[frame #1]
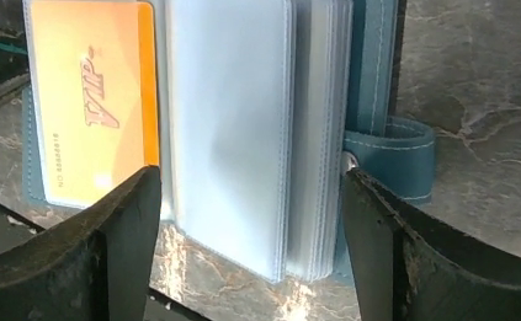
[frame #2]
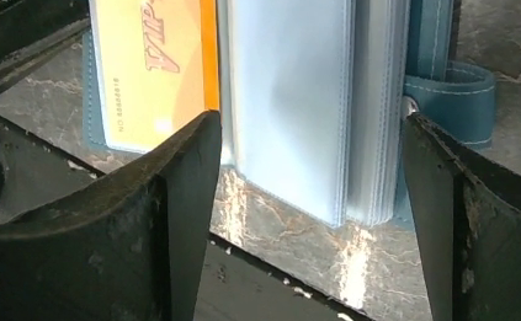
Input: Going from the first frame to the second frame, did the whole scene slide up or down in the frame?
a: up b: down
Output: a
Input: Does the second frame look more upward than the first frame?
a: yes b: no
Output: b
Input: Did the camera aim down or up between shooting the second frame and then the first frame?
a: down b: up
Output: b
